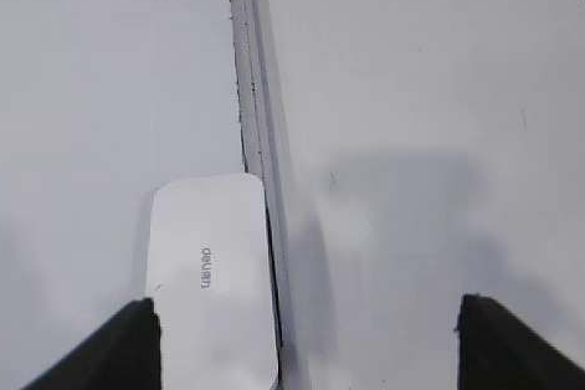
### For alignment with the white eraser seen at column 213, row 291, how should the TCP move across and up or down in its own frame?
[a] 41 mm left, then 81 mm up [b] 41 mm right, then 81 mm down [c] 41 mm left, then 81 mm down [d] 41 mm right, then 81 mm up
[c]

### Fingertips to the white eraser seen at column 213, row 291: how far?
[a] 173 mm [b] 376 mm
[a]

